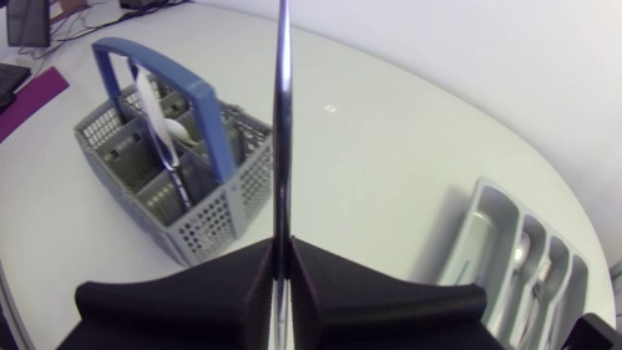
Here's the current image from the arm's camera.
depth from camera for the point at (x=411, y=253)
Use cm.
It's 34.1cm away.
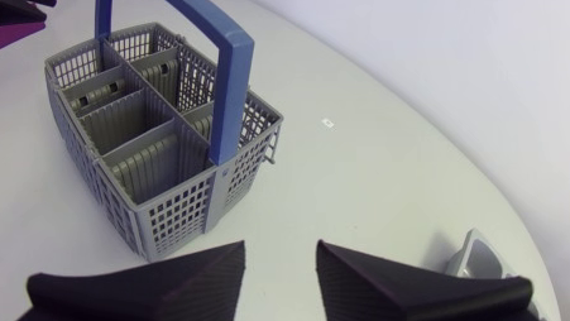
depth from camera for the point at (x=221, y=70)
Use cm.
It's 15.2cm away.
